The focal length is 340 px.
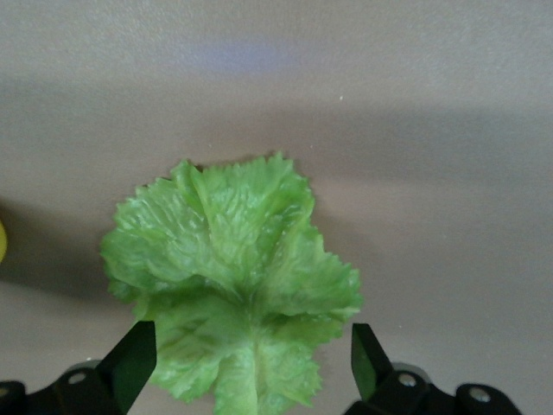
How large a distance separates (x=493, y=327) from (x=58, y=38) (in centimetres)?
25.1

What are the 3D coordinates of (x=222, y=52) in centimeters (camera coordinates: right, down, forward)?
(-2.2, -6.2, 13.2)

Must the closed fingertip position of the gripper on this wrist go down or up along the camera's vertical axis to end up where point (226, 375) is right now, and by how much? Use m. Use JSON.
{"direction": "down", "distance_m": 0.025}

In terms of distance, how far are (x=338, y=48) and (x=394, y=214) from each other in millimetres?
78

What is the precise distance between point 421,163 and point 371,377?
0.300 feet

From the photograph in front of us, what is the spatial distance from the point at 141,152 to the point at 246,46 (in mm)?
64

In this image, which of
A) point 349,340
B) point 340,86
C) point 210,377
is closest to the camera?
point 340,86

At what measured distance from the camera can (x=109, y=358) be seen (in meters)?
0.117

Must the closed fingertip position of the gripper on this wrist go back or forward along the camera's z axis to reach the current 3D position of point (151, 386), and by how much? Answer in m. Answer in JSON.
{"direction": "forward", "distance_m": 0.033}

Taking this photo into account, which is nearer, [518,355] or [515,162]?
[515,162]

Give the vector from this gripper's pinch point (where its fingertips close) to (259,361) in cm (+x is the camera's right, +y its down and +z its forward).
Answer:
(0.1, 1.9, 0.8)

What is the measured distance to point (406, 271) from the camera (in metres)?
0.170

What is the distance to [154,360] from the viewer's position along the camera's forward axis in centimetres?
14.9

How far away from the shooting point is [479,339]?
187 millimetres

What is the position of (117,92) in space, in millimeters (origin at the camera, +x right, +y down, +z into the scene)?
(-67, -48, 137)

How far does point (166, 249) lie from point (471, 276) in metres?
0.154

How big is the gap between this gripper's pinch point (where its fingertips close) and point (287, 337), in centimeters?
1.6

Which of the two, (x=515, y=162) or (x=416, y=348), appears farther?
(x=416, y=348)

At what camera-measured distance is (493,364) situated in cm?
19.4

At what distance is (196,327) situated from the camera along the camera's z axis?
15.6 cm

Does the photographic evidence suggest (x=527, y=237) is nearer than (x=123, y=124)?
No

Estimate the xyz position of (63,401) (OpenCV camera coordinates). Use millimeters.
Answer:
(-62, 55, 95)

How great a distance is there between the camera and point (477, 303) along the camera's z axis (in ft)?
0.583

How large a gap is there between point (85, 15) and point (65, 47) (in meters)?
0.015

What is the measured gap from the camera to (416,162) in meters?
0.149

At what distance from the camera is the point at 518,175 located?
152 millimetres

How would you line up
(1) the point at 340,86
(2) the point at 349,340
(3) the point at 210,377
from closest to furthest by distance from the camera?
(1) the point at 340,86, (3) the point at 210,377, (2) the point at 349,340
